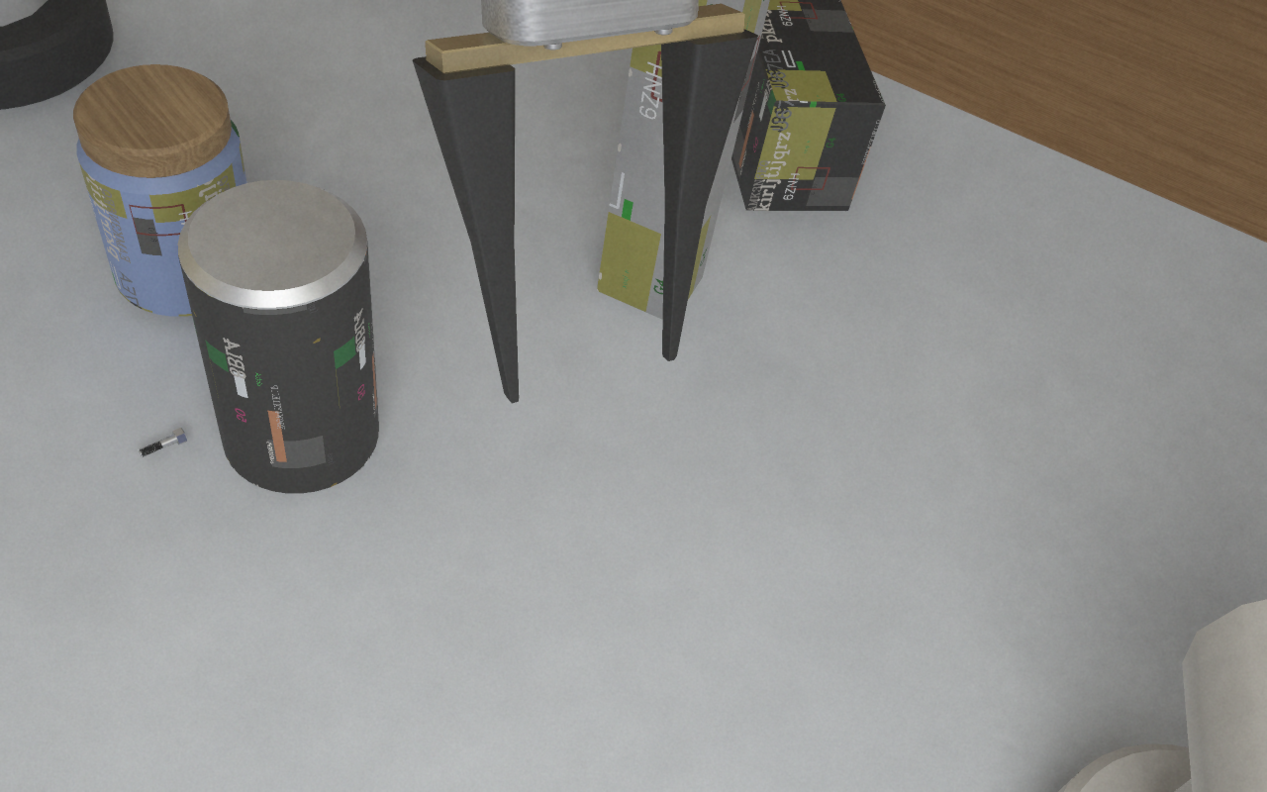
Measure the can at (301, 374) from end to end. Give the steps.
Real span ≈ 13.1 cm
Edges: (257, 181), (328, 488)
Apparent span = √((328 − 257)² + (488 − 181)²) = 315 px
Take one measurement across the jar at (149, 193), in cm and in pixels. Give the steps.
Real span ≈ 6.5 cm
Edges: (94, 210), (244, 166)
Apparent span = √((244 − 94)² + (210 − 166)²) = 156 px
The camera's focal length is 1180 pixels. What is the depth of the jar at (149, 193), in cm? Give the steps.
Distance from the camera = focal length × real span ÷ apparent span = 1180 × 6.5 ÷ 156 = 49.2 cm
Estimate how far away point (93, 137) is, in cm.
47.6
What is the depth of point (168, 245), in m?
0.510
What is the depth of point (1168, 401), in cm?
59.9
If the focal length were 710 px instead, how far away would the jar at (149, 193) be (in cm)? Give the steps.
Distance from the camera = focal length × real span ÷ apparent span = 710 × 6.5 ÷ 156 = 29.6 cm
